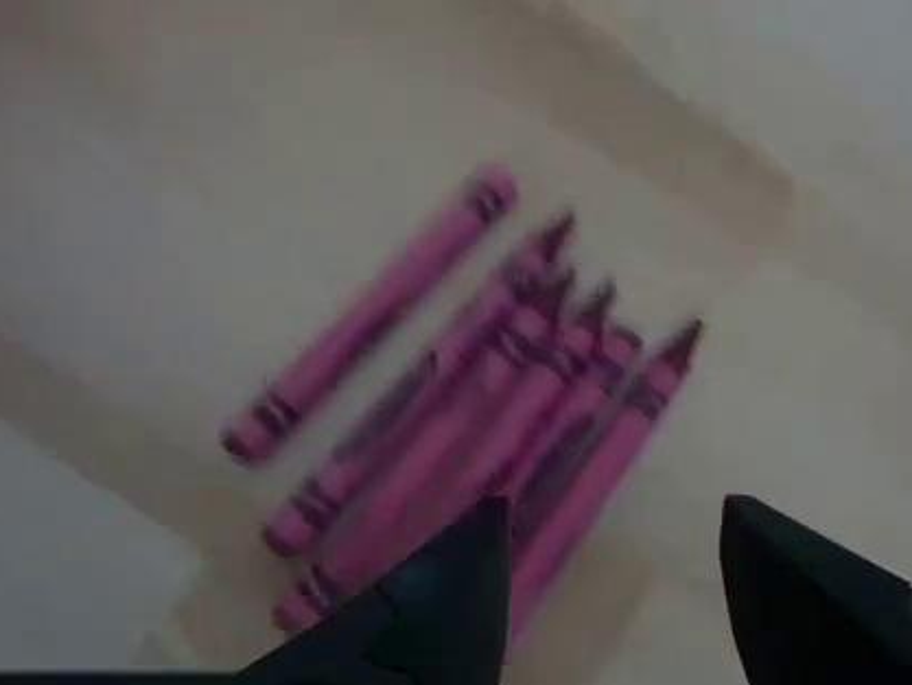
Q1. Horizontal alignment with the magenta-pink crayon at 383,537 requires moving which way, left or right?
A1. Left.

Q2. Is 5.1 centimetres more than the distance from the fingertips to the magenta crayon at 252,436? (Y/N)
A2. N.

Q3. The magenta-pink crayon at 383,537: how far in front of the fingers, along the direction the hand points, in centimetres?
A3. Approximately 2.5 centimetres.

